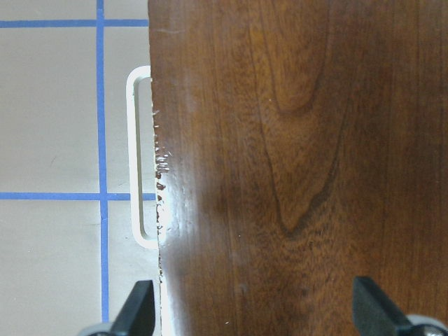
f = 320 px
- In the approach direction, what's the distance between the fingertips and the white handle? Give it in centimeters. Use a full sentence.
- For the fingertips to be even with the white handle, the arm must advance 15 centimetres.
